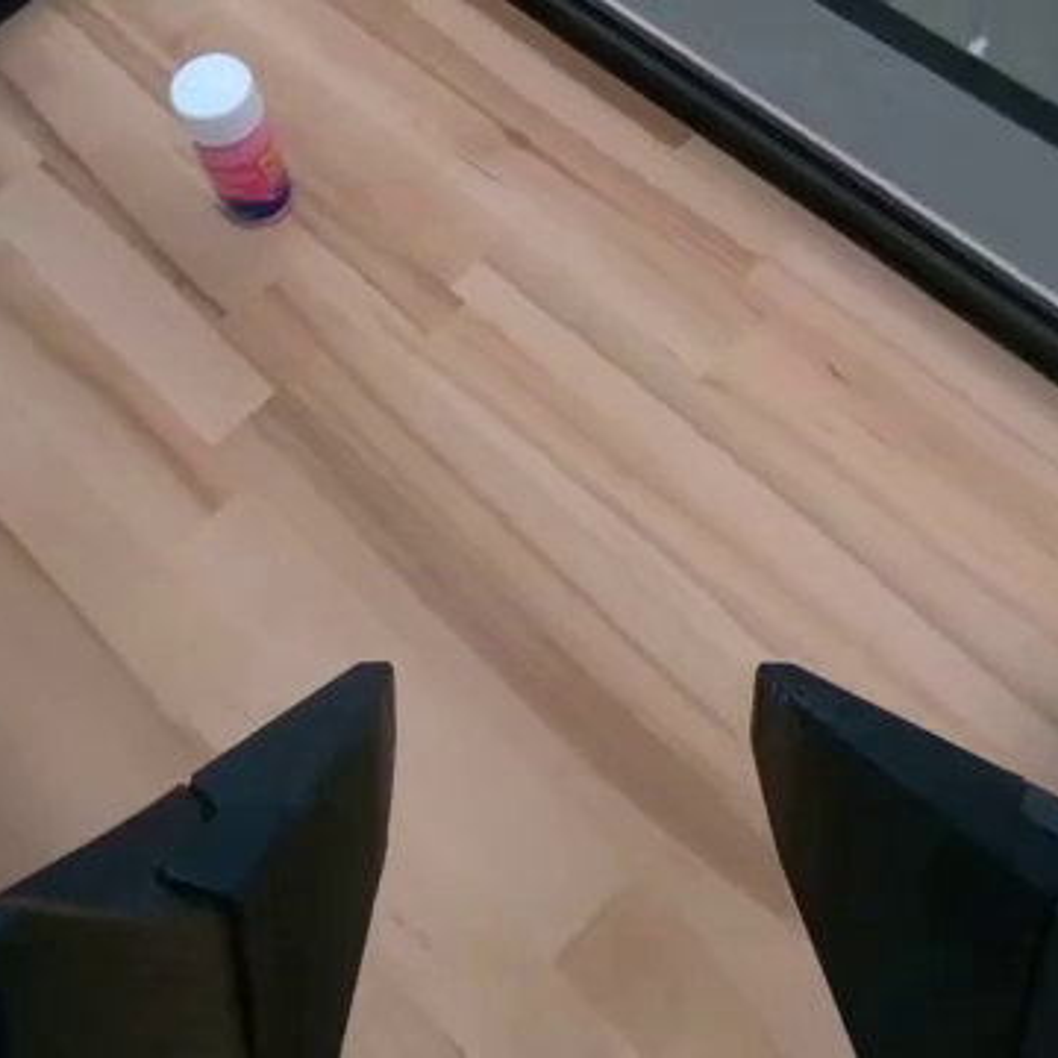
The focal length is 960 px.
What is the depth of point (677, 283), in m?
0.470
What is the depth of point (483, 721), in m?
0.402
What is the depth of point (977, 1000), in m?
0.067
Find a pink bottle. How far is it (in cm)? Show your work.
Location: (218, 107)
Endpoints: (198, 152), (267, 127)
Size in pixels = sqrt((267 - 198)**2 + (152 - 127)**2) = 73 px
True size ~ 3.4 cm
Distance = focal length * true size / size in pixels = 960 * 3.4 / 73 = 44.7 cm
